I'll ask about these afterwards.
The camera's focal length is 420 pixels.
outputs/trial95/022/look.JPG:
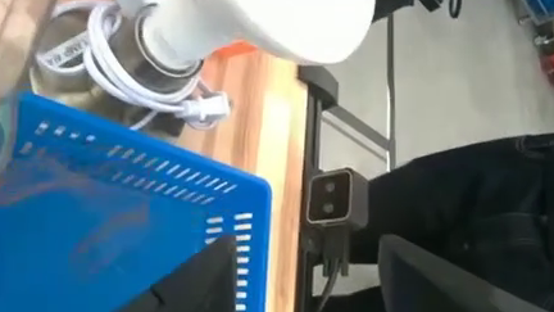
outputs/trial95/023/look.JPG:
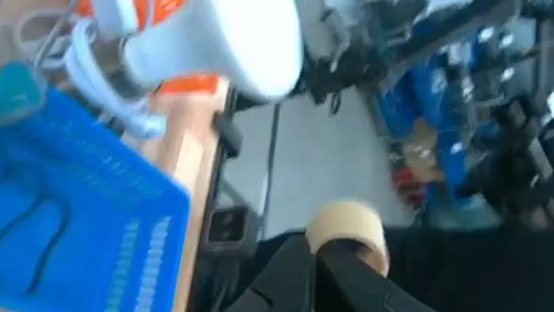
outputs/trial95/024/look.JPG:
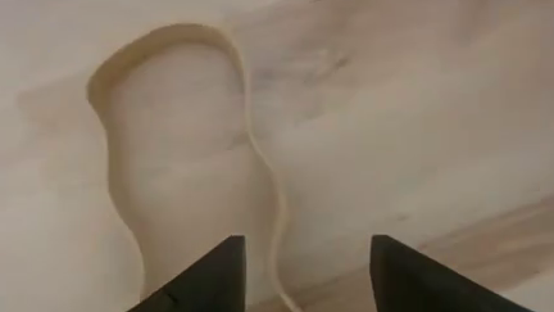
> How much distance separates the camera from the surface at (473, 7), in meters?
0.16 meters.
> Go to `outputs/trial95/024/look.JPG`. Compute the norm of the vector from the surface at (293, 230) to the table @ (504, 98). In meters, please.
0.10 meters.
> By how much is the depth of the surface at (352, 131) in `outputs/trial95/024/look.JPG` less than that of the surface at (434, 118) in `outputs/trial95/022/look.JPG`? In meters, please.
2.45 meters.
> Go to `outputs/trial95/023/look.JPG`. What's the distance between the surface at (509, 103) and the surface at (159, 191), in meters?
0.56 meters.
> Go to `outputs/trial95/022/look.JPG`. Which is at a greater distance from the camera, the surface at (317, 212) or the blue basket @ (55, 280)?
The surface at (317, 212).
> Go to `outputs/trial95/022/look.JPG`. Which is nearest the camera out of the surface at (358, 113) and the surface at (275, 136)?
The surface at (275, 136).
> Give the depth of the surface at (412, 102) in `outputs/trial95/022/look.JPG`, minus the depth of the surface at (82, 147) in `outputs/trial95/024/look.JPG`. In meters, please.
2.31 meters.
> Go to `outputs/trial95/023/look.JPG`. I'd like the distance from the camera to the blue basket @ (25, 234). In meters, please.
0.25 meters.
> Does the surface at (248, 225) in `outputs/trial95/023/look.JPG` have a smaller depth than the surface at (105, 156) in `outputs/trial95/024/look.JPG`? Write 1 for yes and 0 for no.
0
